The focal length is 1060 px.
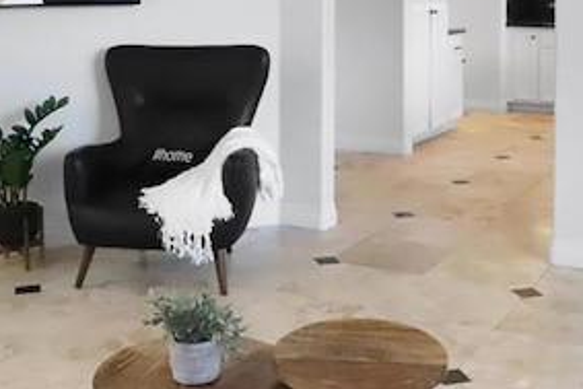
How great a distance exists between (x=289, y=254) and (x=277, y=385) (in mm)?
2749

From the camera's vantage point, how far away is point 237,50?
16.7 feet

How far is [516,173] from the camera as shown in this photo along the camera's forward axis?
713cm

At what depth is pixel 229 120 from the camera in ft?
16.4

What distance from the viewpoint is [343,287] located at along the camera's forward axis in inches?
181

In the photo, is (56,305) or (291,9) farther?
(291,9)

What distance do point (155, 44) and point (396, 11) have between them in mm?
2867

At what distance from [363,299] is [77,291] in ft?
4.00

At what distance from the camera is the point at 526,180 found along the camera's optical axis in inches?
272

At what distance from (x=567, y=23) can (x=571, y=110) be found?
1.29 ft

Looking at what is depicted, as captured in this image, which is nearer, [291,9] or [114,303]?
[114,303]

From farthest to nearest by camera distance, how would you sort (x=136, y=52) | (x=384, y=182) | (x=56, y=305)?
(x=384, y=182), (x=136, y=52), (x=56, y=305)

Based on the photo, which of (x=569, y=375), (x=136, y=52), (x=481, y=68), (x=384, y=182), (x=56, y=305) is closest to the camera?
(x=569, y=375)

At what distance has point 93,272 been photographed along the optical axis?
4.84 metres

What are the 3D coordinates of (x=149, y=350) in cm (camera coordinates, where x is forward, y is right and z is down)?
(264, -35, 38)

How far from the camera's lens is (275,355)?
2548 mm

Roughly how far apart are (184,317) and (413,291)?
90.4 inches

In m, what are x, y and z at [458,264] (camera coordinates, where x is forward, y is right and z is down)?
(4.94, 0.78, 0.33)

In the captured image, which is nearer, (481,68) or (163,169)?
(163,169)

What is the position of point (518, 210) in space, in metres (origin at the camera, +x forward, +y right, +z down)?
(6.04, 1.30, 0.09)

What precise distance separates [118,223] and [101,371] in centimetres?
199

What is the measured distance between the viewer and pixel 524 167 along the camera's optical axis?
7.34 metres

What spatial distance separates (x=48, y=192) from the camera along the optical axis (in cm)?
535
